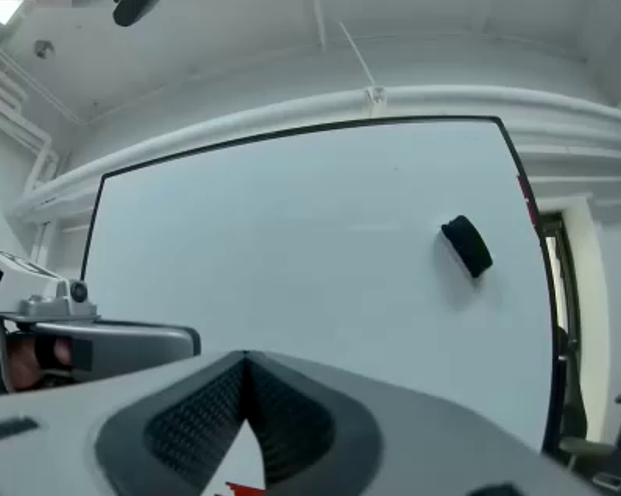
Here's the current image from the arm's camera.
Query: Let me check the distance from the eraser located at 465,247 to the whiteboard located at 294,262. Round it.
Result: The distance of the eraser located at 465,247 from the whiteboard located at 294,262 is about 33 centimeters.
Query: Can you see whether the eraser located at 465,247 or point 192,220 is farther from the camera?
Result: Of the eraser located at 465,247 and point 192,220, the camera is farther from point 192,220.
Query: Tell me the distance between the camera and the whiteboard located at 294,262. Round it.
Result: From the viewpoint of this photo, the whiteboard located at 294,262 is 48 centimeters away.
